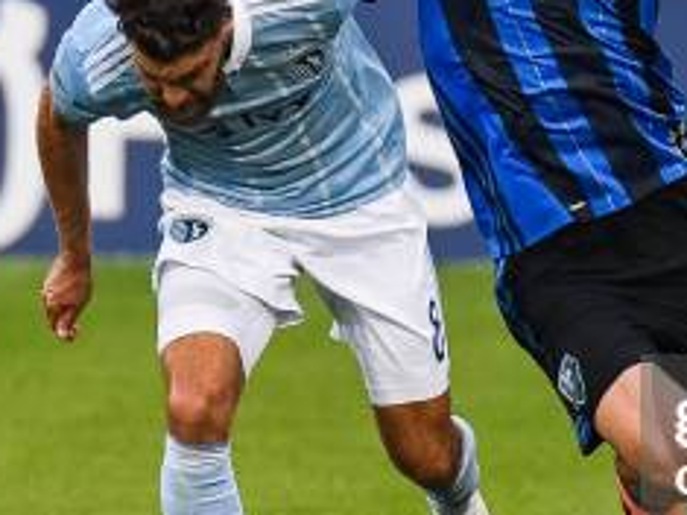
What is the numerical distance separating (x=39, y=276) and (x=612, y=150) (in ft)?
57.5

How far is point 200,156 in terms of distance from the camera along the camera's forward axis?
63.4ft

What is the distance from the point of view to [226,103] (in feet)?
61.6

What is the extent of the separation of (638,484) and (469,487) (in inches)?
71.8

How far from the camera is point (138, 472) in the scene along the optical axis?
90.4 feet

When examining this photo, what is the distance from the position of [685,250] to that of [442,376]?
4.05 feet

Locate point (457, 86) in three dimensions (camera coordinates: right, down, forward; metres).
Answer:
(0.26, -0.39, 19.26)

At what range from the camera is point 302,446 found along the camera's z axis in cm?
2863

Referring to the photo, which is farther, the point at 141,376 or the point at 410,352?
the point at 141,376

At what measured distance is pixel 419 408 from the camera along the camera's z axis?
20.0 meters

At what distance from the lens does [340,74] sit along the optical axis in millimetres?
19533

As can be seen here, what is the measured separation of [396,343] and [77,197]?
115 cm

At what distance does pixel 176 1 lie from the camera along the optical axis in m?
17.7

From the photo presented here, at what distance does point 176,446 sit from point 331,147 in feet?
3.38

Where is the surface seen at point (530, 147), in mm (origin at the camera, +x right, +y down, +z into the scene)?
(425, -249, 19105)

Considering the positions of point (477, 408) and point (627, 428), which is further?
point (477, 408)

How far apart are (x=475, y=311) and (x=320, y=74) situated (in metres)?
15.5

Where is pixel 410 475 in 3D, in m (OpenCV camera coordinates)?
(0.16, 0.53, 20.55)

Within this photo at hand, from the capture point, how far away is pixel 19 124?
36777mm

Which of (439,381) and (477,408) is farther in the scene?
(477,408)

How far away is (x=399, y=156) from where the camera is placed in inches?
786
